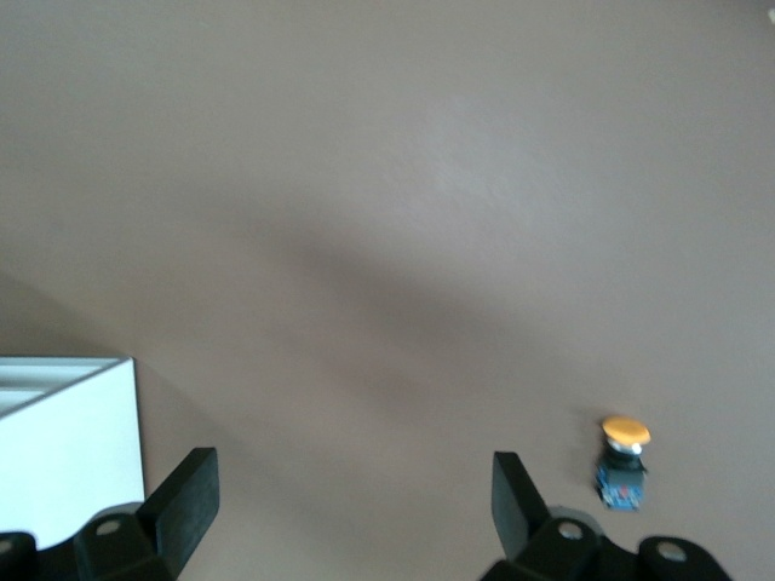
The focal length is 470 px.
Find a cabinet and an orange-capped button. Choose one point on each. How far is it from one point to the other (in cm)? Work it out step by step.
Cabinet: pixel (73, 443), depth ≈ 40.4 cm
Orange-capped button: pixel (624, 461), depth ≈ 43.4 cm
Difference across the image ≈ 49.5 cm
Depth difference = 43.4 − 40.4 = 3.0 cm
Total distance = √(difference across the image² + depth difference²) = √(49.5² + 3.0²) = 49.6 cm
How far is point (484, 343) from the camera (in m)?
0.451
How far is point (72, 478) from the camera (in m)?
0.405
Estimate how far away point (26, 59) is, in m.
0.450
